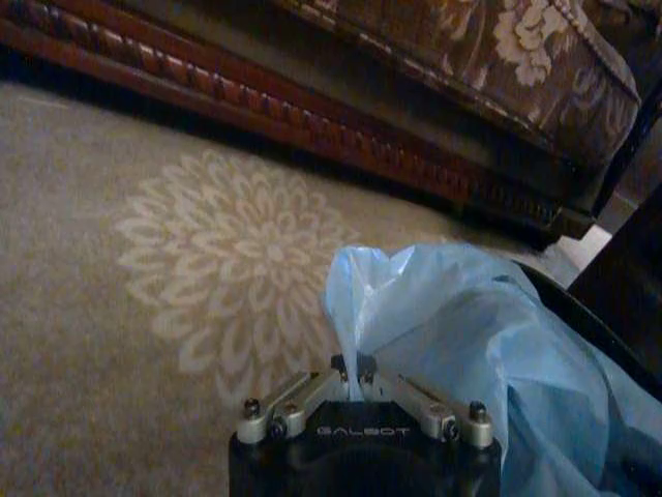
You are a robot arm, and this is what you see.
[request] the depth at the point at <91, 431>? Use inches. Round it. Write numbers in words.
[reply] twelve inches
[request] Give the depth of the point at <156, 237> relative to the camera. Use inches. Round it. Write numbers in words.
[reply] eighteen inches
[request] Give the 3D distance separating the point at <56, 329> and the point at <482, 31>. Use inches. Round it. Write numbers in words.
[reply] twenty-seven inches
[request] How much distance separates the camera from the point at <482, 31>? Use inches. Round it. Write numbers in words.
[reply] twenty-two inches
